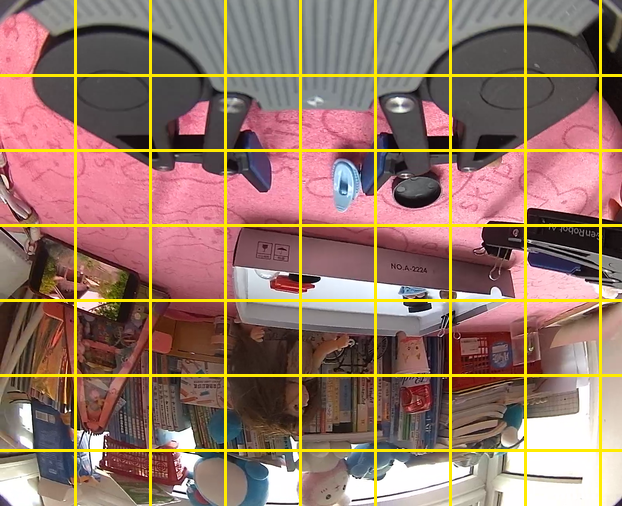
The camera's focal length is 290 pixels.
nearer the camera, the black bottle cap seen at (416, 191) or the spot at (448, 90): The spot at (448, 90)
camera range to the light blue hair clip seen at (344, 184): 160mm
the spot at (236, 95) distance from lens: 54mm
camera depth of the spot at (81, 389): 272mm
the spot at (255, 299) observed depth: 412mm
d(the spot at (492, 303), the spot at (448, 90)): 333mm
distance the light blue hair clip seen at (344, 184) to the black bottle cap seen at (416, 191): 56mm
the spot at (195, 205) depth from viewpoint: 210mm
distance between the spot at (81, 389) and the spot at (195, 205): 327mm
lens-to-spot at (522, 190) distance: 167mm
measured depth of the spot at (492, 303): 305mm
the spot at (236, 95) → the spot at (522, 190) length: 203mm
